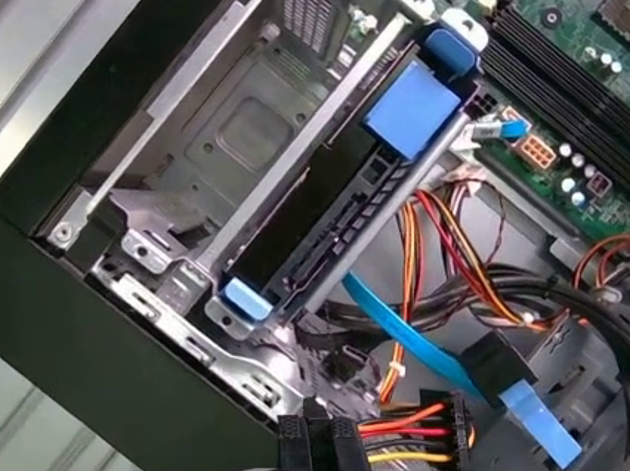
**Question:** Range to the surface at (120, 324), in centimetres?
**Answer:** around 17.8 centimetres

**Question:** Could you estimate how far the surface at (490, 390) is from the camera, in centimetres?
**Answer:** around 15.2 centimetres

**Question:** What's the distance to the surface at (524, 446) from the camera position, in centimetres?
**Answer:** around 31.5 centimetres

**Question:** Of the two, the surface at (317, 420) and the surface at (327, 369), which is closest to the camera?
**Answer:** the surface at (317, 420)

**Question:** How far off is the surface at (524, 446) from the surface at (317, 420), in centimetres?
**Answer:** around 20.9 centimetres

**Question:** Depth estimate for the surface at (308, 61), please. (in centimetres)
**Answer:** around 33.7 centimetres

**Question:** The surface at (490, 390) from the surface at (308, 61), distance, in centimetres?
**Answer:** around 23.7 centimetres

